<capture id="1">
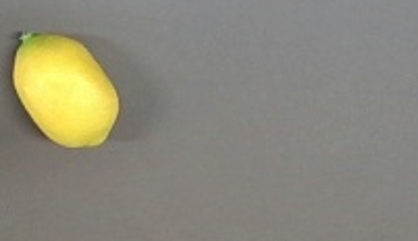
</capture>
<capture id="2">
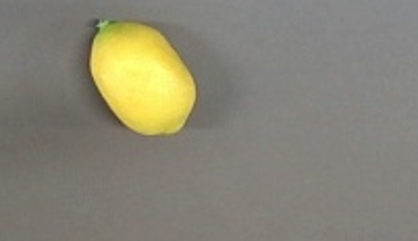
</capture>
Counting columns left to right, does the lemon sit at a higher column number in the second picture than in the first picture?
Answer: yes
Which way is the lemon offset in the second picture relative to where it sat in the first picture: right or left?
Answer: right
